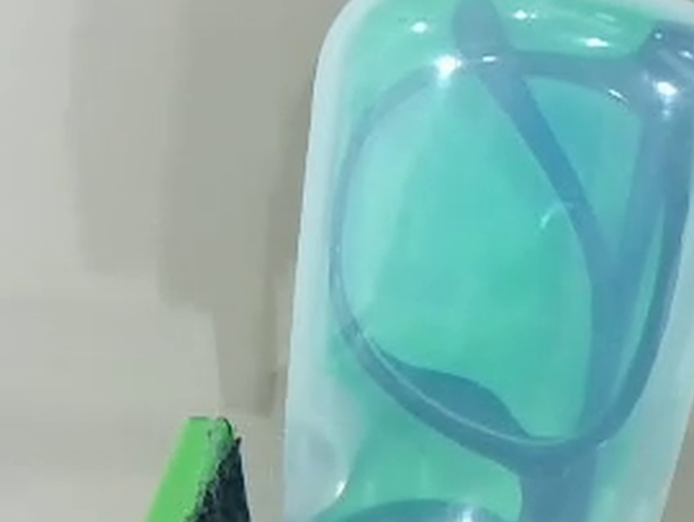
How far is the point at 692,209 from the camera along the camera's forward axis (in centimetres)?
14.0

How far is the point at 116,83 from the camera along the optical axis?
0.148 meters

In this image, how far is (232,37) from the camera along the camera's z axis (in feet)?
0.469

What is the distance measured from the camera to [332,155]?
14.3 cm

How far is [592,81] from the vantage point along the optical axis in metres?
0.133

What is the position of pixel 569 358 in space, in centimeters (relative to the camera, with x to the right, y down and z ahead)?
(3.6, 1.6, 14.8)

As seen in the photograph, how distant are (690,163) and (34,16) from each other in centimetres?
10.9

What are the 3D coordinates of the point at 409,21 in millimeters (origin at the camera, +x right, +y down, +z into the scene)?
(9, -35, 135)

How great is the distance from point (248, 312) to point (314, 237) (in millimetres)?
21

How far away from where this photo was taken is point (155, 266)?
0.158 meters

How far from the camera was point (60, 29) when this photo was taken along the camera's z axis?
146mm

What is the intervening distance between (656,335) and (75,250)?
0.329 feet

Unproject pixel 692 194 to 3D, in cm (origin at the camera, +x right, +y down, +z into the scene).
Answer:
(5.4, -1.0, 13.9)

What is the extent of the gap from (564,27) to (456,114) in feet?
0.068

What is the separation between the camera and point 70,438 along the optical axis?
0.570 ft

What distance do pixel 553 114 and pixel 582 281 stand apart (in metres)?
0.027

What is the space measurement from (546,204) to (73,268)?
0.083 meters

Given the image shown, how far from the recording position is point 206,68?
0.477 feet
